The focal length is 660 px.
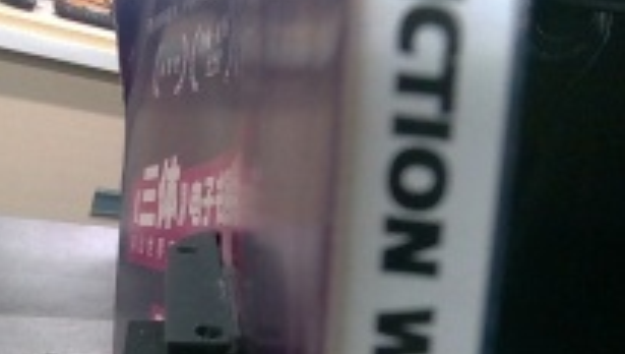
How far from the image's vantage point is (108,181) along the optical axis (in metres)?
1.42

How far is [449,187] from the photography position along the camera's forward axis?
4.9 centimetres

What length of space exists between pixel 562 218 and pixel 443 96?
4.524 feet

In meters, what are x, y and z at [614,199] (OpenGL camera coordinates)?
(0.515, -0.046, -1.280)

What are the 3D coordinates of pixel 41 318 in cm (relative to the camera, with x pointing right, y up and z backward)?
(-69.2, -36.1, -157.7)

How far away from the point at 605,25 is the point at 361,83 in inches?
55.23

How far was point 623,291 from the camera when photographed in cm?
125.3

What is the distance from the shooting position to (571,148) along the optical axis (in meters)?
1.35

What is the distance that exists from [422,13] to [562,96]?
1407 mm

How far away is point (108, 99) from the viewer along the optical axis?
134.7 cm

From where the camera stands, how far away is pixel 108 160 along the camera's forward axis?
4.575ft

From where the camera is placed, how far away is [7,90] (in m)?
1.23

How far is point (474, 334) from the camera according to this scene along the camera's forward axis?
0.162ft

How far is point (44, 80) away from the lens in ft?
4.14

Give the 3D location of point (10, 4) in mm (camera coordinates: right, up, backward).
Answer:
(-624, 362, -1320)
